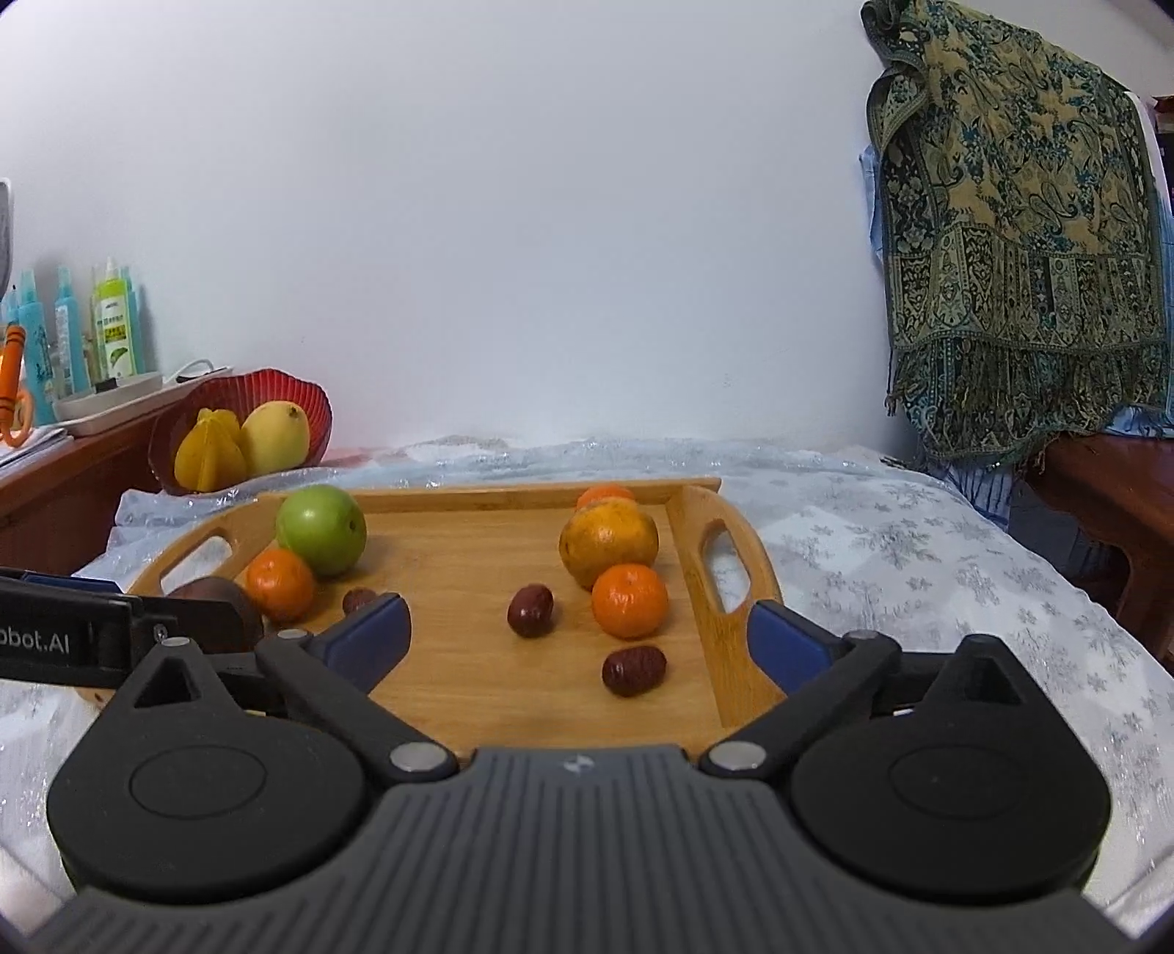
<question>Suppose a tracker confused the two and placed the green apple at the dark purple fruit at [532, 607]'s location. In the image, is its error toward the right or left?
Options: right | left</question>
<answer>right</answer>
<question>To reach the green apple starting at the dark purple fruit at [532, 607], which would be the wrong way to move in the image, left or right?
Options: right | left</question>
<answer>right</answer>
